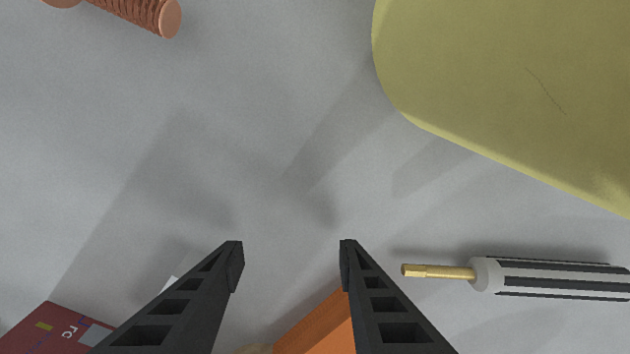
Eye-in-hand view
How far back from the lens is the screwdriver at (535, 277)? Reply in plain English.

Maybe 11.3 cm.

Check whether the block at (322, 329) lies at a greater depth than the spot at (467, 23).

Yes.

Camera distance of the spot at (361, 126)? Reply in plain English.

The depth is 10.3 cm.

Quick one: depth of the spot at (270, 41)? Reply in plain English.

That's 9.2 cm.

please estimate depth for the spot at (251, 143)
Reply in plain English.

That's 10.5 cm.

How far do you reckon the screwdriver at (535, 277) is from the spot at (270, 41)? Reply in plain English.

I'd say 14.7 cm.

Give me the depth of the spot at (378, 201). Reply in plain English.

The camera is 11.5 cm from the spot at (378, 201).

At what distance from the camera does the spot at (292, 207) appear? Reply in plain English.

11.5 cm.

